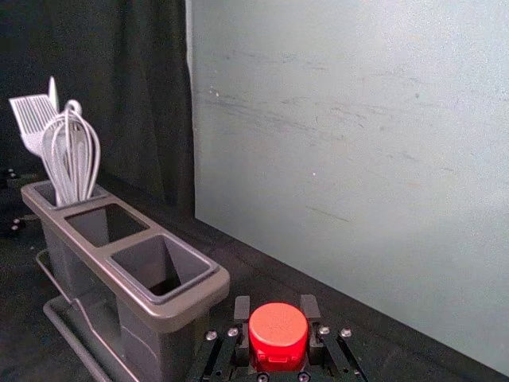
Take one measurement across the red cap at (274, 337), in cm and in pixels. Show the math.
True size ≈ 2.3 cm
Opposite edges: (250, 337), (306, 337)
Size in the image = 306 - 250 = 56 px
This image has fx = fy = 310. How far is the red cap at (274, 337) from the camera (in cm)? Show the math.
Distance from the camera = focal length · true size / size in the image = 310 · 2.3 / 56 = 12.7 cm
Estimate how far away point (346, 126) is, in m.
0.672
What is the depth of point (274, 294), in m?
0.435
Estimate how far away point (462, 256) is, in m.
0.605
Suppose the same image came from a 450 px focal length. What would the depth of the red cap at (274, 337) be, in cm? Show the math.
Distance from the camera = focal length · true size / size in the image = 450 · 2.3 / 56 = 18.5 cm
